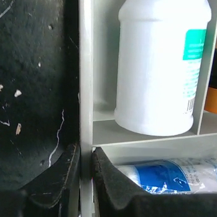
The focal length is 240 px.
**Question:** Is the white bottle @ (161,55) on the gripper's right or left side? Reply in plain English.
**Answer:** Aligning the TCP with the white bottle @ (161,55) requires a shift to the right.

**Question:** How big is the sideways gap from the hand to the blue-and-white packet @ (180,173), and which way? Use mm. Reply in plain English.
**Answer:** For the fingers to line up with the blue-and-white packet @ (180,173), the hand should shift 66 mm to the right.

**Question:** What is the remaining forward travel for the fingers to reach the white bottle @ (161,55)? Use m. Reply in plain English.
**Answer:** Depth-wise, along the approach, the white bottle @ (161,55) lies in front of the fingers by 0.015 m.

